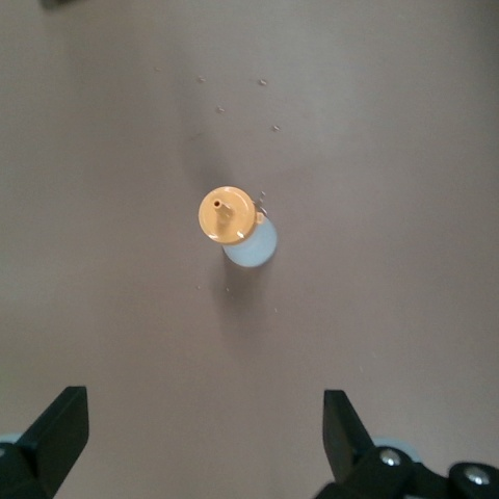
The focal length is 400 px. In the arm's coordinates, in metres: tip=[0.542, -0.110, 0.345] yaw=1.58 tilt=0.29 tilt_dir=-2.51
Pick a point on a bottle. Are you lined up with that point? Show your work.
Bottle: at (231, 220)
Where the gripper would land: (273, 331)
Offset right in the picture ~ -0.023 m
Offset up in the picture ~ 0.111 m
Picture right, in the arm's axes = (cos(yaw), sin(yaw)) = (cos(1.58), sin(1.58)) = (-0.009, 1.000)
Picture up, in the arm's axes = (-sin(yaw), cos(yaw)) = (-1.000, -0.009)
Move = offset right * picture right + offset up * picture up = -0.023 * (-0.009, 1.000) + 0.111 * (-1.000, -0.009) = (-0.111, -0.024) m
Target = tip + move = (0.542, -0.110) + (-0.111, -0.024) = (0.431, -0.134) m
Length of the move = sqrt((-0.111)**2 + (-0.024)**2) = 0.114 m
Lined up (within 0.02 m)? 0.114 >= 0.02, so no
